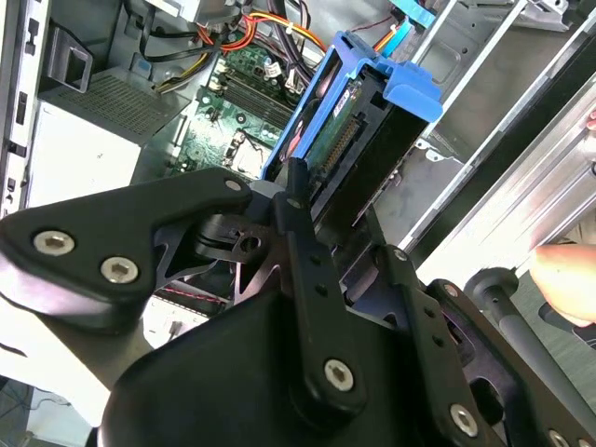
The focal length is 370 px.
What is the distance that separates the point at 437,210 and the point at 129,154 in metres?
0.257

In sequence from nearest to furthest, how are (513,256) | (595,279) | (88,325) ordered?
(88,325) → (595,279) → (513,256)

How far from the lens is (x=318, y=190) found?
14.0 cm

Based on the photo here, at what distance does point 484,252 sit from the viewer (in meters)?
0.532

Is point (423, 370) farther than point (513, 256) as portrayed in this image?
No

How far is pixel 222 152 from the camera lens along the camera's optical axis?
444 millimetres

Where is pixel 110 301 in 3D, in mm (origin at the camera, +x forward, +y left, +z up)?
(62, 32, -14)

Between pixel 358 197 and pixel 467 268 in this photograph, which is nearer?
pixel 358 197

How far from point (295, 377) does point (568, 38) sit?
0.958 feet

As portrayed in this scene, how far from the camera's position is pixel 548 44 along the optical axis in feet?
0.923

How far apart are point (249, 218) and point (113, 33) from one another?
389 millimetres

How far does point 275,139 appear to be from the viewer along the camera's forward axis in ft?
1.421

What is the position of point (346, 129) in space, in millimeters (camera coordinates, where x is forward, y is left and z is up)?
(130, -18, 32)

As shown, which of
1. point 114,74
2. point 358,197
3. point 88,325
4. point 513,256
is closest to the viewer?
point 88,325

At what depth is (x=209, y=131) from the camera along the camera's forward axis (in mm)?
432

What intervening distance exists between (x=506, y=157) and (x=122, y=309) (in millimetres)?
290

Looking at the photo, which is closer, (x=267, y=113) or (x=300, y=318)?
(x=300, y=318)

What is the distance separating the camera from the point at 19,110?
27.2 centimetres

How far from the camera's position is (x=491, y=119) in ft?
1.061

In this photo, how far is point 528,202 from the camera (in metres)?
0.488

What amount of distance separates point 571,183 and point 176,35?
51.0 cm

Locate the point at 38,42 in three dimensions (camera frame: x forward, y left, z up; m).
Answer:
(0.248, 0.176, 0.122)

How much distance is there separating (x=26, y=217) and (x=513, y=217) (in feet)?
1.818
